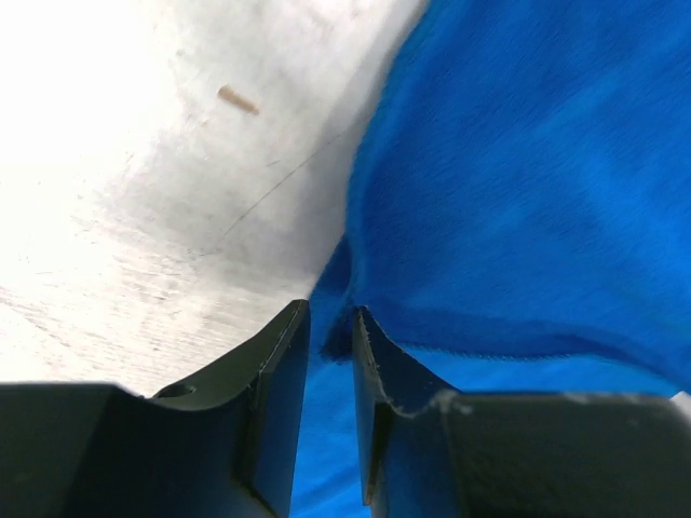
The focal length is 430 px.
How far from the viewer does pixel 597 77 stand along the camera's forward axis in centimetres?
13.5

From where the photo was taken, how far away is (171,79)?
0.378ft

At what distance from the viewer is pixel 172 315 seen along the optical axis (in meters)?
0.161

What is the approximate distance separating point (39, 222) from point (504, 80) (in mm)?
151

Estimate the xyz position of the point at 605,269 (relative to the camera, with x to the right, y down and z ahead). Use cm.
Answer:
(11.6, 0.2, 18.6)

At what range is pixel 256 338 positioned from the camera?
106 millimetres

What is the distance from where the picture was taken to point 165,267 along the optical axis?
0.487ft

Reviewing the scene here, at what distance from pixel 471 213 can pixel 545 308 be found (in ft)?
0.238

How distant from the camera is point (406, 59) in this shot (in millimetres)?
123

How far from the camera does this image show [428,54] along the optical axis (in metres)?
0.122

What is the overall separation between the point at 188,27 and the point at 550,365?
22.2cm

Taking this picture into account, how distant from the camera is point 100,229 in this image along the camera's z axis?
13.5 cm

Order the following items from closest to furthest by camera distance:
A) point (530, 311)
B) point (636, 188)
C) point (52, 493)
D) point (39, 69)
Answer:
point (52, 493), point (39, 69), point (636, 188), point (530, 311)

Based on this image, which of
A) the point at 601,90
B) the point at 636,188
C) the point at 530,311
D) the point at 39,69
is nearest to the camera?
the point at 39,69

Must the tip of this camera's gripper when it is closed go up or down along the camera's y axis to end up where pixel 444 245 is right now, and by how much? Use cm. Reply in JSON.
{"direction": "up", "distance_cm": 2.4}

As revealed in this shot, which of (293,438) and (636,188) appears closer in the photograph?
(293,438)

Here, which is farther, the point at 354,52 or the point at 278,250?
the point at 278,250

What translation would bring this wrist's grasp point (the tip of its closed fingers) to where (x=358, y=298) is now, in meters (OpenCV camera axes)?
(0.011, -0.003, 0.021)

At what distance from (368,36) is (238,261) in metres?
0.085

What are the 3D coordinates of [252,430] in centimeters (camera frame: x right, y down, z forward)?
(-1.5, 2.7, 6.9)

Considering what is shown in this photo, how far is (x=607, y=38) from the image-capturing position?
128mm

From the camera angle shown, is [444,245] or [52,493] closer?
[52,493]

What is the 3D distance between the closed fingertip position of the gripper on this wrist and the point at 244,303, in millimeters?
37

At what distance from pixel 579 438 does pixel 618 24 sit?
0.471 ft

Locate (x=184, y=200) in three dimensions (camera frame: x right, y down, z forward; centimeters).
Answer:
(-5.1, -2.0, 13.6)

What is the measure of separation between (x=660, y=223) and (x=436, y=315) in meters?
0.102

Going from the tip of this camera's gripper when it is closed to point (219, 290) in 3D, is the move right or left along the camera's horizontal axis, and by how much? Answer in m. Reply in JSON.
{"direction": "left", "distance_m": 0.041}
